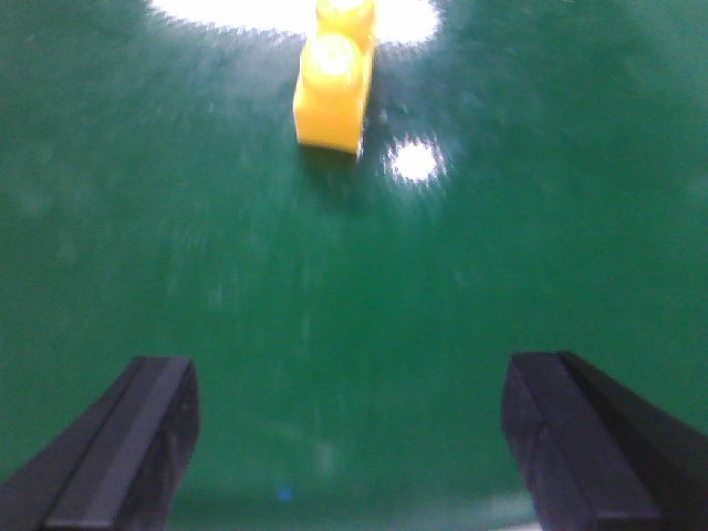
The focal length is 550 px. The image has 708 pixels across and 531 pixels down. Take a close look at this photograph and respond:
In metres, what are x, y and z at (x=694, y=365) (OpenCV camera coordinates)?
(0.159, 0.056, 0.256)

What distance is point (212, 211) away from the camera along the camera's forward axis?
262 millimetres

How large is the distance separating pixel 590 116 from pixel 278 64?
0.159 meters

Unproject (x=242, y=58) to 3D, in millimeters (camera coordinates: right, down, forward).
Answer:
(-54, -94, 277)

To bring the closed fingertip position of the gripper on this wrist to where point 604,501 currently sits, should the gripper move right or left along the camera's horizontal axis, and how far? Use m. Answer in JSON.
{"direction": "right", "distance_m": 0.043}

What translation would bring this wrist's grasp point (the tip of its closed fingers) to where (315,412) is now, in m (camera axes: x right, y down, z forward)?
(-0.016, 0.045, 0.129)

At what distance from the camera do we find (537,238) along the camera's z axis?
10.44 inches

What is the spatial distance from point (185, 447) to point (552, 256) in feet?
0.657

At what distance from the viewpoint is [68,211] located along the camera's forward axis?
0.260m

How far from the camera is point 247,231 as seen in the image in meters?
0.262

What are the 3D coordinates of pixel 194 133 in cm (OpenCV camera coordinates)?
(-7.6, -5.5, 26.9)

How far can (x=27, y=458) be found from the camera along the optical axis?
9.56 inches

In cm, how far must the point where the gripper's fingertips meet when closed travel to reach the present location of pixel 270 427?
14.3

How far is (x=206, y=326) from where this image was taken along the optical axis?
25.4 cm

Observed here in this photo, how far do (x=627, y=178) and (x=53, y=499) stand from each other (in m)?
0.274

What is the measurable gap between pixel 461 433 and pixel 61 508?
206 mm

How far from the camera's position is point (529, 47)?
0.934 ft

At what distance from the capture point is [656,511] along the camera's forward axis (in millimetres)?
82

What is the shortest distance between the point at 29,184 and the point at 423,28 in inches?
8.14

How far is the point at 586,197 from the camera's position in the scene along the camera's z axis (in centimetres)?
27.0

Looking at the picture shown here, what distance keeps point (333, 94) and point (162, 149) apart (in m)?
0.095

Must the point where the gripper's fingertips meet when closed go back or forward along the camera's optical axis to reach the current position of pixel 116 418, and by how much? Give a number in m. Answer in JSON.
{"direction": "back", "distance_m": 0.030}
